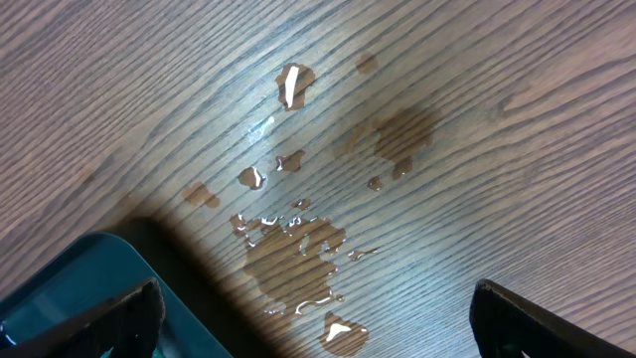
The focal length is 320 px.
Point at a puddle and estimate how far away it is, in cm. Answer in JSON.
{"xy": [296, 78], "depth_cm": 21.0}
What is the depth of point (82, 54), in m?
0.212
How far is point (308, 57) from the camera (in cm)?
20.7
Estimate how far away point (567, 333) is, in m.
0.062
